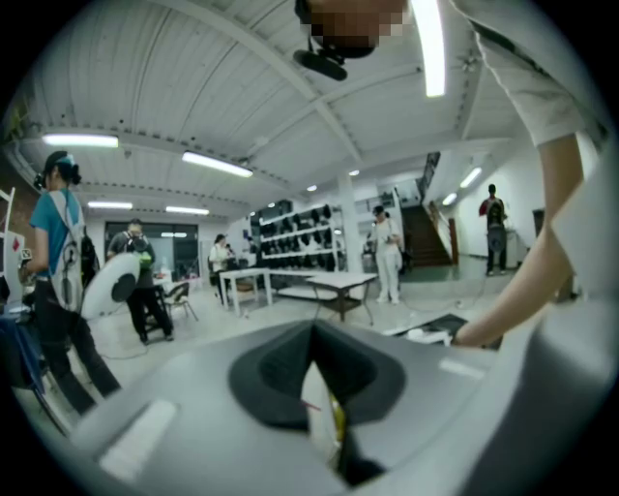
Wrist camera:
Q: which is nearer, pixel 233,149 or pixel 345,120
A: Pixel 345,120.
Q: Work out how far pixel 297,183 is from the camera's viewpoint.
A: Around 3.91 m.
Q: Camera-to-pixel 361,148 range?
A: Around 2.80 m.
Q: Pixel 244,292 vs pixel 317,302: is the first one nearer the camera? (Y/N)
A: N.
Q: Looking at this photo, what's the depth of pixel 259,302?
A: Around 2.83 m.
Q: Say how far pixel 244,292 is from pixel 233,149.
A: Around 3.26 m.
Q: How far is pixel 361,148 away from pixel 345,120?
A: Around 1.00 m.
